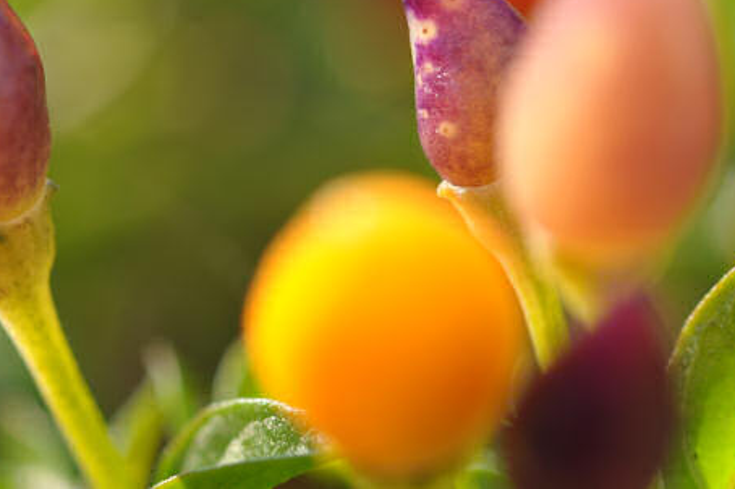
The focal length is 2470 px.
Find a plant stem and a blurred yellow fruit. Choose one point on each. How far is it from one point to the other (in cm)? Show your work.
Plant stem: at (514, 264), depth ≈ 14.9 cm
Blurred yellow fruit: at (384, 326), depth ≈ 12.4 cm
Difference in the image plane ≈ 0.9 cm
Depth difference = 14.9 - 12.4 = 2.5 cm
Total distance = sqrt(difference in the image plane^2 + depth difference^2) = sqrt(0.9^2 + 2.5^2) = 2.7 cm
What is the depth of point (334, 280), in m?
0.12
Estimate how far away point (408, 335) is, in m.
0.12
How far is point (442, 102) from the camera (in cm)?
14.0
